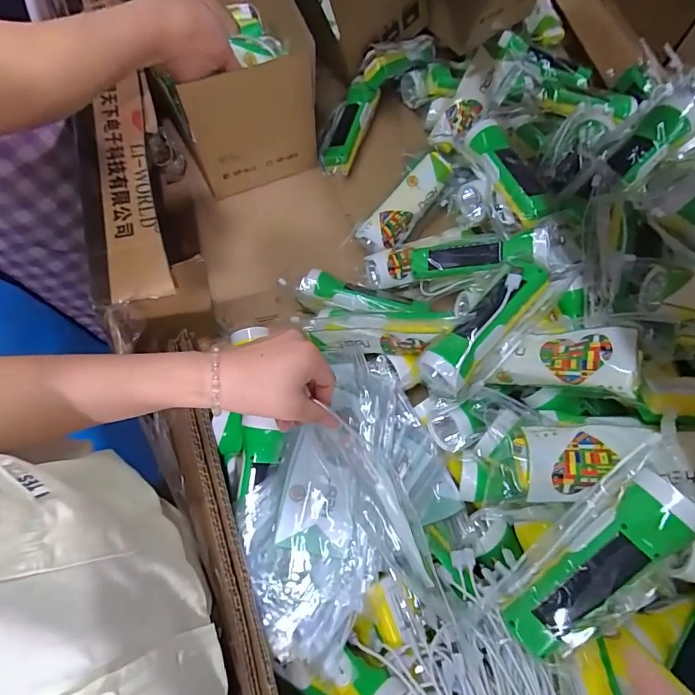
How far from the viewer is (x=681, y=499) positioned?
300 mm

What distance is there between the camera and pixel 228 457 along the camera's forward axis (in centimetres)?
48.0

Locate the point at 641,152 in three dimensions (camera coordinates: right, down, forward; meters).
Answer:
(0.329, -0.218, 0.478)

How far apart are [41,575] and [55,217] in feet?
1.536

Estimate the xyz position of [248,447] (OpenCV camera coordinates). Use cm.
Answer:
(-9.8, 9.9, 42.6)

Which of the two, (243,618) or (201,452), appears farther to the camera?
(201,452)

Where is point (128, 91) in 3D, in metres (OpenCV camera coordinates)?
(-0.244, -0.286, 0.477)

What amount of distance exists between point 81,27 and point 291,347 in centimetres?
32.2

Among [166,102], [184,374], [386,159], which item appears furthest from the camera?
[386,159]

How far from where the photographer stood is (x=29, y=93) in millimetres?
341

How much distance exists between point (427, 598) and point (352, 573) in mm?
71

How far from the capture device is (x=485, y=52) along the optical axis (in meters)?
0.632

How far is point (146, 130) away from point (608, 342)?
558 mm

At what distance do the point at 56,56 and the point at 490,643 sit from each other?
59.1cm

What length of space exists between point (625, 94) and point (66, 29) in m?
0.749

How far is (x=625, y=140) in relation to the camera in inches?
19.60

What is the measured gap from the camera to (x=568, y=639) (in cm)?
32.1

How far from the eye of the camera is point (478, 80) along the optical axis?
625 millimetres

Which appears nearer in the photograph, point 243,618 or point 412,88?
point 243,618

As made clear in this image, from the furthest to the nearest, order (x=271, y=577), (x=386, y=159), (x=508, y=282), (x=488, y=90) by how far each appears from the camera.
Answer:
(x=386, y=159), (x=488, y=90), (x=508, y=282), (x=271, y=577)

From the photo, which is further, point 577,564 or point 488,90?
point 488,90

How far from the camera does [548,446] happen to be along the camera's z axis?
0.356 metres

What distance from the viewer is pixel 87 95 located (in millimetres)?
389
